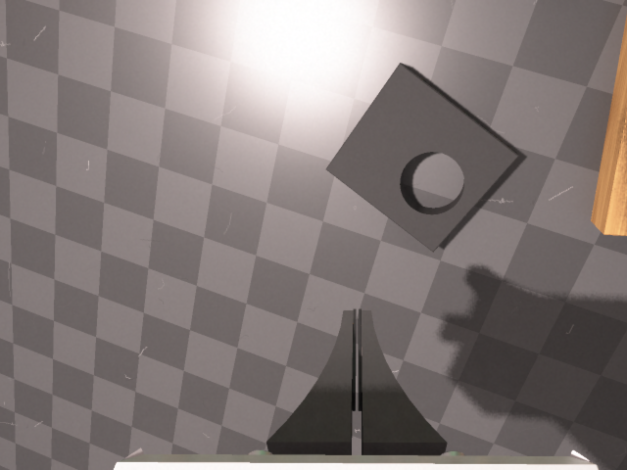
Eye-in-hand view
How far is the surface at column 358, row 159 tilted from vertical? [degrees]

90

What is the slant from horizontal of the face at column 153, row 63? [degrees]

0

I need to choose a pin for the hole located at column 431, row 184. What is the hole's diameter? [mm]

28

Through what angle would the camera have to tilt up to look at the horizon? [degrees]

64

